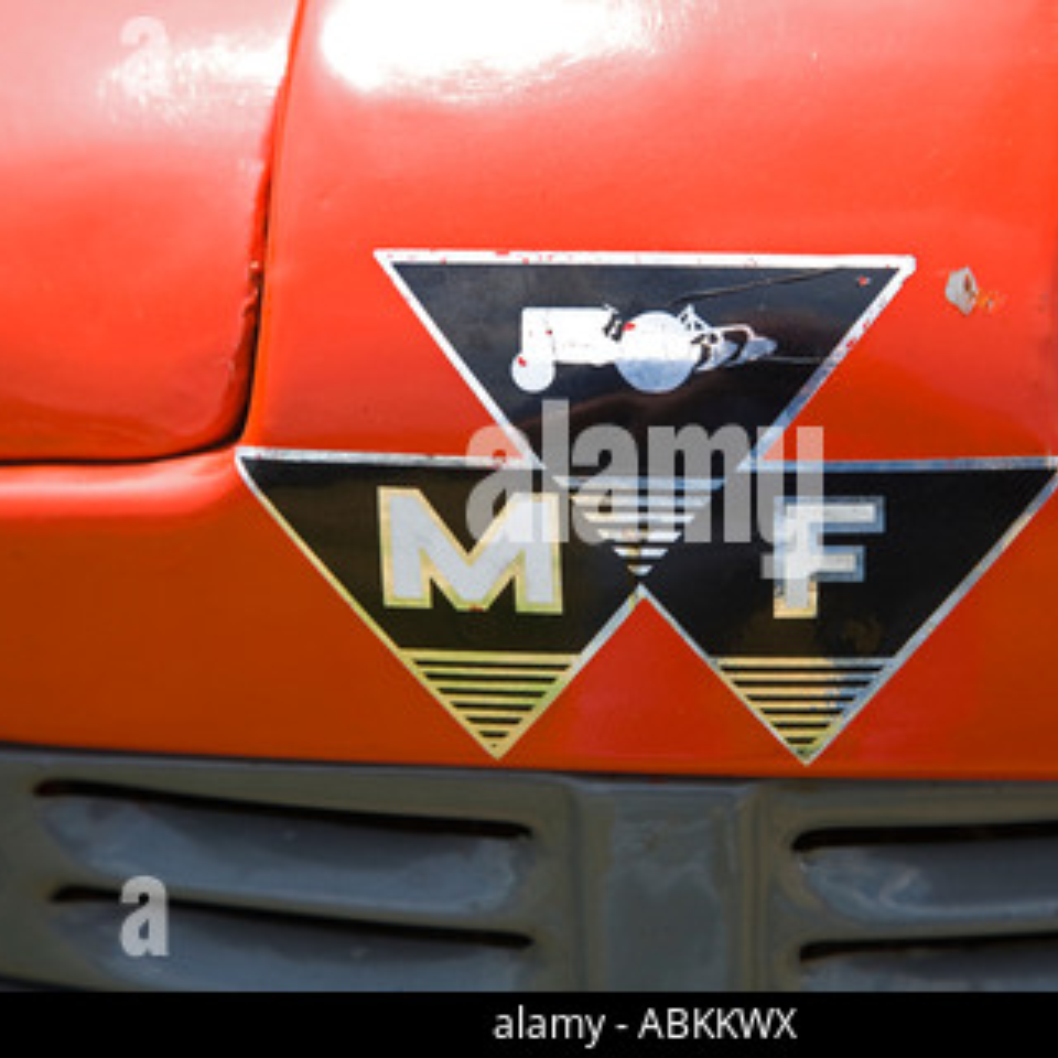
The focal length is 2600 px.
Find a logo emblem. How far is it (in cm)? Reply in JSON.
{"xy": [649, 490], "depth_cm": 48.6}
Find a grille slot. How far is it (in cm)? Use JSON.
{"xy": [1053, 867], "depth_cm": 53.1}
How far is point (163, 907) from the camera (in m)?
0.551
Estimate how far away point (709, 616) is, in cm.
49.4
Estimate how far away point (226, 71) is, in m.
0.513
